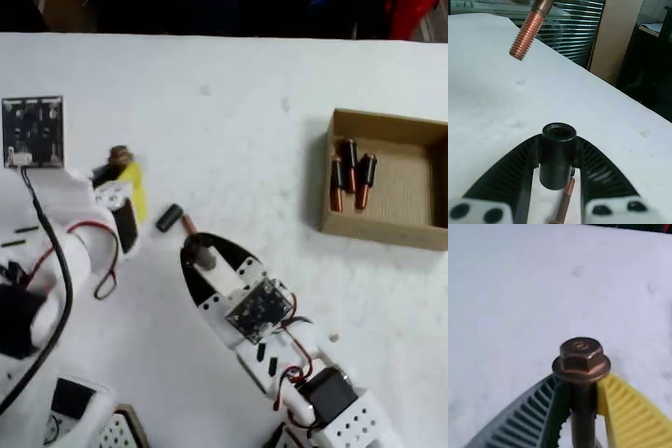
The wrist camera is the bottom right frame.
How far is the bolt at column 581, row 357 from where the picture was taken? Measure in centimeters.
11.1 cm.

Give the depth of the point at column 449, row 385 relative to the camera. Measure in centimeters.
30.7 cm.

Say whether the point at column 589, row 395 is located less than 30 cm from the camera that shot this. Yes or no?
Yes.

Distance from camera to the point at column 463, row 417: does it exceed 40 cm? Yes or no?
No.

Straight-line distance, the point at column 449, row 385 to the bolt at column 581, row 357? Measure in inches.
9.0 in.

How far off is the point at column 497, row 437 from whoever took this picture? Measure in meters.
0.093 m.

